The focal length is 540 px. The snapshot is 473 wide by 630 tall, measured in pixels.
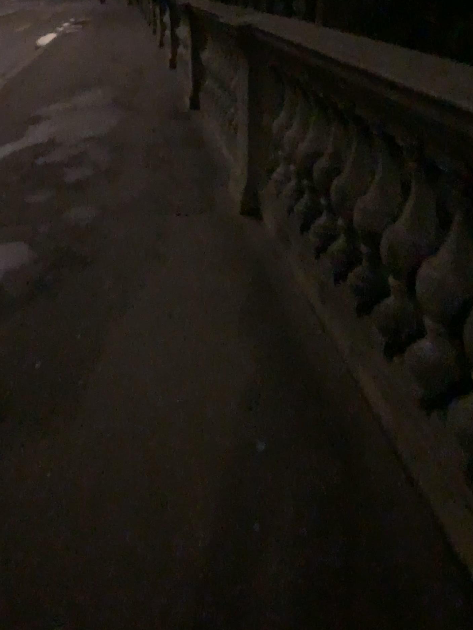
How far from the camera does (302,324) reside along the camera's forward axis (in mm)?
2351

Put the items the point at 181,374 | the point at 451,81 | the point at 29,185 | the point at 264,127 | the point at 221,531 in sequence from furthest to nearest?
1. the point at 29,185
2. the point at 264,127
3. the point at 181,374
4. the point at 221,531
5. the point at 451,81

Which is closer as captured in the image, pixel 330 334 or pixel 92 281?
pixel 330 334

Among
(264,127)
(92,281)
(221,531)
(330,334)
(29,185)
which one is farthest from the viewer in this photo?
(29,185)

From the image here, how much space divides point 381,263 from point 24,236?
2259 mm

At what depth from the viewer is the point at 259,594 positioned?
4.36ft

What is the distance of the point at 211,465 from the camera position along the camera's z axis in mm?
1678

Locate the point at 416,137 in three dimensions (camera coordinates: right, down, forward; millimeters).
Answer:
(502, -496, 1506)

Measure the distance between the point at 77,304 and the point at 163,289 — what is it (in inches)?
16.1

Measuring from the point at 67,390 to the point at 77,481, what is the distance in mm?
452

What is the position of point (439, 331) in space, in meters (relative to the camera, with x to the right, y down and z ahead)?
(0.57, 0.05, 1.53)

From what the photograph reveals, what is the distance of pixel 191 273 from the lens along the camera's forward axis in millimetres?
2767

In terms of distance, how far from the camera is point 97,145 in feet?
16.1

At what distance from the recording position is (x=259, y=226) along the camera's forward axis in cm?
329

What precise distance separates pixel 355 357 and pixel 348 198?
2.19 feet

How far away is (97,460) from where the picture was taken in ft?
5.59

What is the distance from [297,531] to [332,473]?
238 millimetres

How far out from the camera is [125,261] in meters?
2.90

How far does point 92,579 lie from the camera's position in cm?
137

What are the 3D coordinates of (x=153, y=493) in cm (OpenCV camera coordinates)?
(-24, 52, 159)

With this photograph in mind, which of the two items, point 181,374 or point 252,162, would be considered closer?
point 181,374

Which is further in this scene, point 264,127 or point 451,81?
point 264,127

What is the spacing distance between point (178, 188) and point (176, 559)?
298 cm
